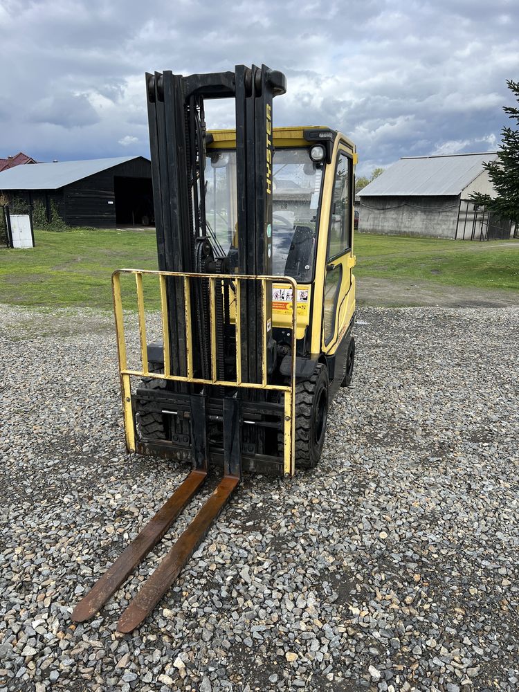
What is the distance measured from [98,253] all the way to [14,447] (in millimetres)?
20790

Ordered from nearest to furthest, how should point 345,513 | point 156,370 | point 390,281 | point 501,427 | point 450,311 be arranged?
1. point 345,513
2. point 156,370
3. point 501,427
4. point 450,311
5. point 390,281

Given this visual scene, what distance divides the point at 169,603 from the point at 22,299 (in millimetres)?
12788

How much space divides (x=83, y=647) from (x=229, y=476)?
1.88m

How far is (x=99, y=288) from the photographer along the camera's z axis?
16.2 m

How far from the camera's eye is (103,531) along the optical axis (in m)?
4.02

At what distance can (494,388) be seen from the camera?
301 inches

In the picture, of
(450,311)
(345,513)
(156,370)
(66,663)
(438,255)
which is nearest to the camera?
(66,663)

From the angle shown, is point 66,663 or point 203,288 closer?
point 66,663

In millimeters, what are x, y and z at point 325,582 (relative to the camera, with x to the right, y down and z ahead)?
(470, 1682, 3543)

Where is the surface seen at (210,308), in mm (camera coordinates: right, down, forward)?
(-442, -337, 4449)

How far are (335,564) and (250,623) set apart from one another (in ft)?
2.75

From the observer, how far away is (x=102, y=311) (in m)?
12.8

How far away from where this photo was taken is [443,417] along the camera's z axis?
21.2 feet

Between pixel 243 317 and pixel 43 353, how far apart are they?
6025 millimetres

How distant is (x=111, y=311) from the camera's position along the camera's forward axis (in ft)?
42.3

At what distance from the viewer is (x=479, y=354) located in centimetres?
953

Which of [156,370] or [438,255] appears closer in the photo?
[156,370]

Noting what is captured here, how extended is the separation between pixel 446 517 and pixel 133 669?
9.19ft

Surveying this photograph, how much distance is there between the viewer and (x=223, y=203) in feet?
17.9

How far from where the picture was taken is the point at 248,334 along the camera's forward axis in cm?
446

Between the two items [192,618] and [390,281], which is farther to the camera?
[390,281]

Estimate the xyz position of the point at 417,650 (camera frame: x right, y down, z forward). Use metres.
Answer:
(0.96, 1.85, 3.02)
